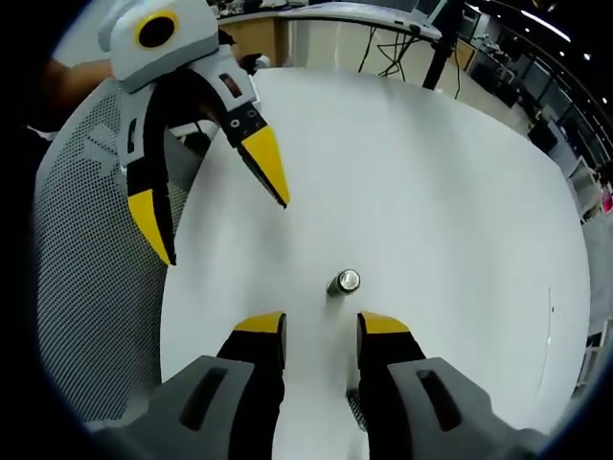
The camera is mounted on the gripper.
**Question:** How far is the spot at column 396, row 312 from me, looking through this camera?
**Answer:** It's roughly 0.157 meters from the lens.

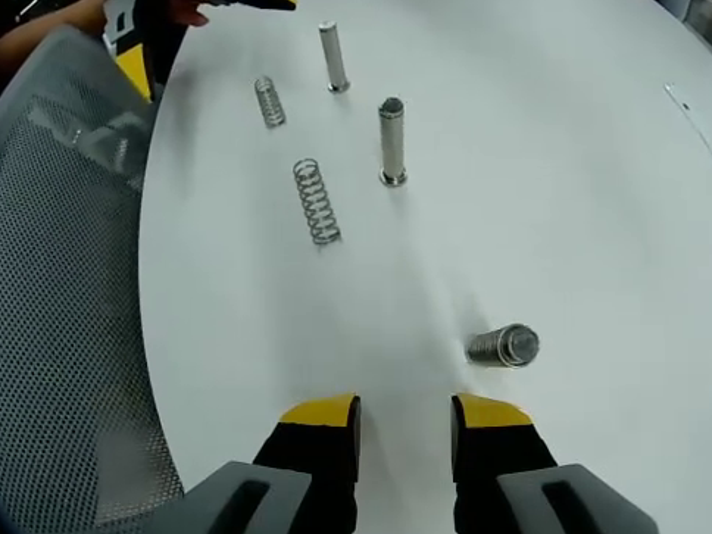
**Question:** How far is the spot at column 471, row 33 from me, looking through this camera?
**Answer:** It's roughly 0.224 meters from the lens.

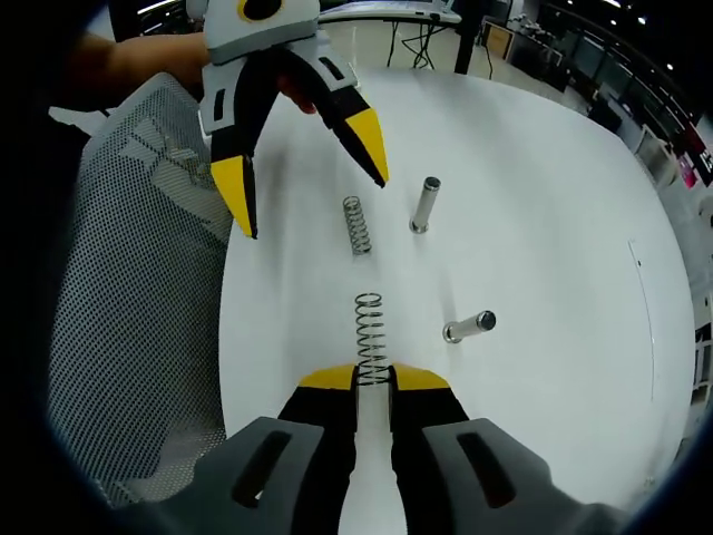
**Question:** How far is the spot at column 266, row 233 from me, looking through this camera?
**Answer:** It's roughly 0.203 meters from the lens.

